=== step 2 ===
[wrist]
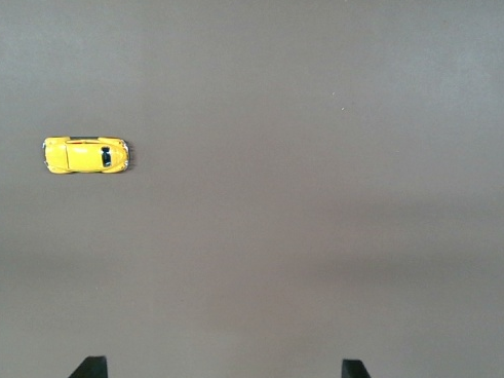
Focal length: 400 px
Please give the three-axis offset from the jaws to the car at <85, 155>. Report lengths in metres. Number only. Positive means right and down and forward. [-0.199, -0.106, 0.354]
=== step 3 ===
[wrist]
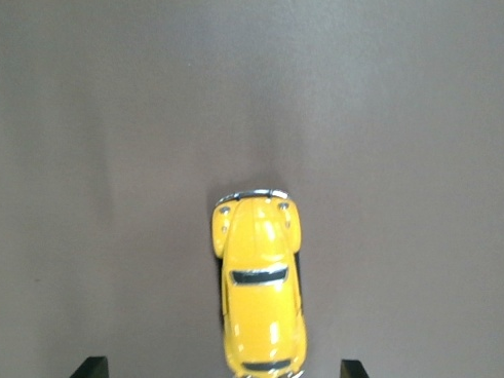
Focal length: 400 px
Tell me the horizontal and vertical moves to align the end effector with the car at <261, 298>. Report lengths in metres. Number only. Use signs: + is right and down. [0.015, -0.018]
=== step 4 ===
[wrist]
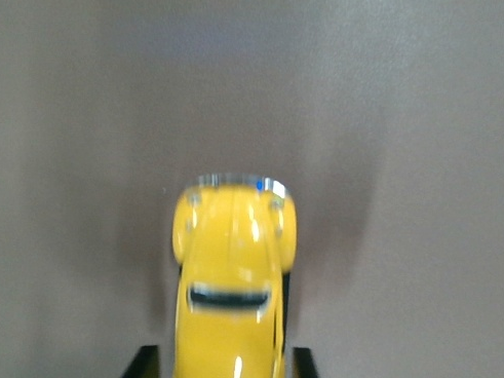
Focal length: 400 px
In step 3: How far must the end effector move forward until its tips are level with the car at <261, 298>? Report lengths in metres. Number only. 0.037
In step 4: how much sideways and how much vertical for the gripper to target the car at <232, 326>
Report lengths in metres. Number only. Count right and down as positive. [0.003, -0.030]
